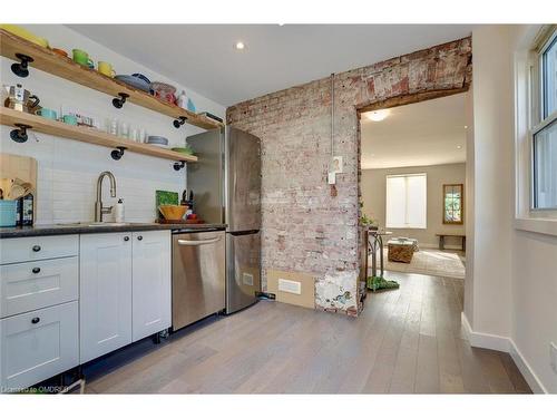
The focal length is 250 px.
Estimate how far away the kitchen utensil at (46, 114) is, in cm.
176.2
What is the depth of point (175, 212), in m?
2.453
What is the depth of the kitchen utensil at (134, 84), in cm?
221.1
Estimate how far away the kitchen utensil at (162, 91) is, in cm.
252.1
